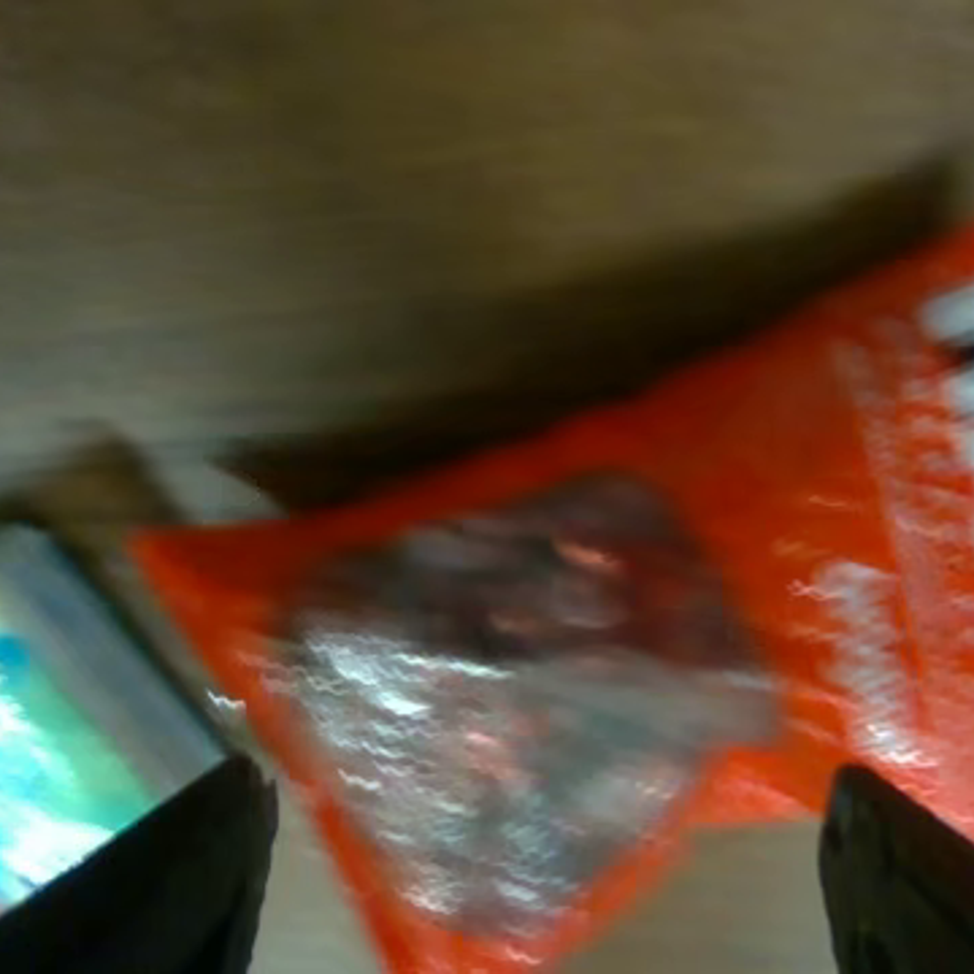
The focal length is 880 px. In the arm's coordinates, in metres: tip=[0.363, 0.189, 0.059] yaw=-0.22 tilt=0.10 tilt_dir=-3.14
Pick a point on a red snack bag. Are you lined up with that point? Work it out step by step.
Red snack bag: pixel (869, 553)
Spot straight below the gripper: (562, 645)
Gap right in the image ≈ 0.041 m
Gap up in the image ≈ 0.012 m
Image right, in the arm's axes = (cos(yaw), sin(yaw)) = (cos(-0.22), sin(-0.22)) = (0.976, -0.218)
Image up, in the arm's axes = (-sin(yaw), cos(yaw)) = (0.218, 0.976)
Move = gap right × image right + gap up × image up = 0.041 × (0.976, -0.218) + 0.012 × (0.218, 0.976) = (0.043, 0.003) m
Target = tip + move = (0.363, 0.189) + (0.043, 0.003) = (0.406, 0.192) m
Length of the move = √(0.043² + 0.003²) = 0.043 m
Lined up (within 0.02 m)? 0.043 ≥ 0.02, so no
